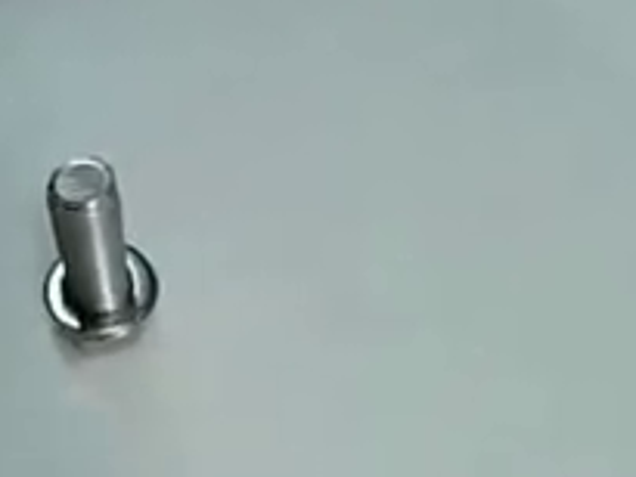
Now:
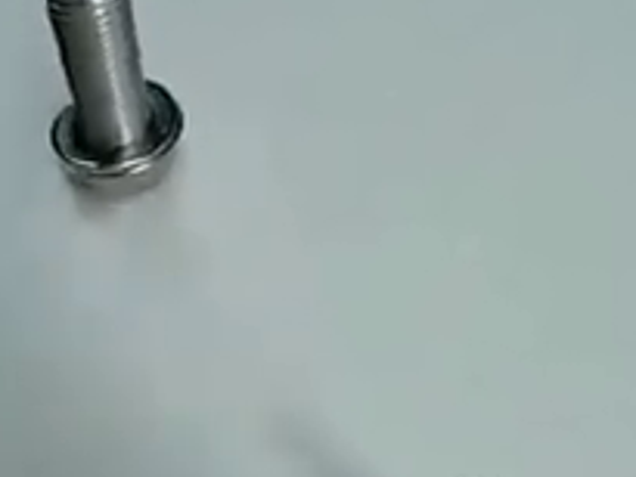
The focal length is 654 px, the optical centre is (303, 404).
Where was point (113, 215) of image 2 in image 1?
[90, 365]
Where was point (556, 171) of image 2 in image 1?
[486, 353]
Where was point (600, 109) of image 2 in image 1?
[540, 287]
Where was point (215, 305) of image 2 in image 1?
[171, 460]
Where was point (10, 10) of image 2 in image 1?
[18, 128]
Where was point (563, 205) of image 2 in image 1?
[485, 387]
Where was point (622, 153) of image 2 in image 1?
[552, 333]
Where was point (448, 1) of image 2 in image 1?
[417, 166]
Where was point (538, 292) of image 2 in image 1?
[448, 469]
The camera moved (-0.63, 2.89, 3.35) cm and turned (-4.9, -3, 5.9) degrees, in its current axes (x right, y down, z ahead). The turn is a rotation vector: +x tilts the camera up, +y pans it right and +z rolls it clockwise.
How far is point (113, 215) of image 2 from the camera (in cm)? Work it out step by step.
Same point in image 1: (90, 365)
Lens distortion: too large to triangulate
Estimated depth ≈ 17.0 cm
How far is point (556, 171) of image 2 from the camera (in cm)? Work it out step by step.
Same point in image 1: (486, 353)
Lens distortion: too large to triangulate
Estimated depth ≈ 18.5 cm
